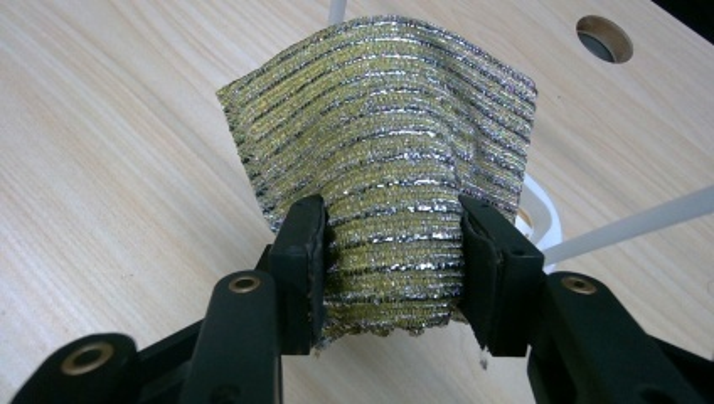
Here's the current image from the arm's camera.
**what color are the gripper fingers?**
The gripper fingers are black.

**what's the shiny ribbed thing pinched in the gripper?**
It looks like a piece of metallic woven scrubbing cloth.

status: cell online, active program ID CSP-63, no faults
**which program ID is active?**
CSP-63

**The point at (346,386) and the point at (258,127): which of them is farther from the lens?**
The point at (346,386)

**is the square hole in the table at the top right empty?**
The hole at the top right is round, not square.

